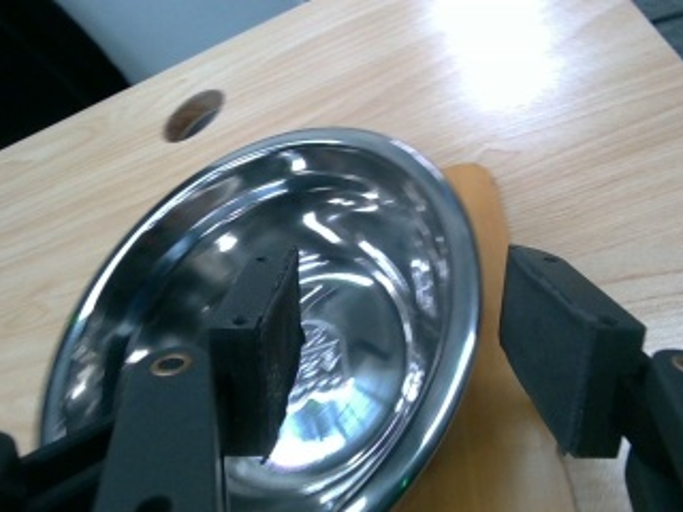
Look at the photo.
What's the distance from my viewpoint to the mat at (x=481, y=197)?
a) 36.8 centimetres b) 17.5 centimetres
b
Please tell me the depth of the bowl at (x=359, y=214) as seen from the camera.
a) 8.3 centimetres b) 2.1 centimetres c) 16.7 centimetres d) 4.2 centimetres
c
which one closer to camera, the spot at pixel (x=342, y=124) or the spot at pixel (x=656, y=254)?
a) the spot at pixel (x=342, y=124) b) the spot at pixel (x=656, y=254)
b
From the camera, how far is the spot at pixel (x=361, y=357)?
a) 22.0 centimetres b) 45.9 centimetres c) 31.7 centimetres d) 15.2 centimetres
d
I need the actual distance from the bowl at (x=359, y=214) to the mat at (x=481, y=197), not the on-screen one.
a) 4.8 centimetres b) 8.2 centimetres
a
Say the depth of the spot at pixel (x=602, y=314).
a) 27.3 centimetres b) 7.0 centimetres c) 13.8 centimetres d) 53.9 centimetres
b
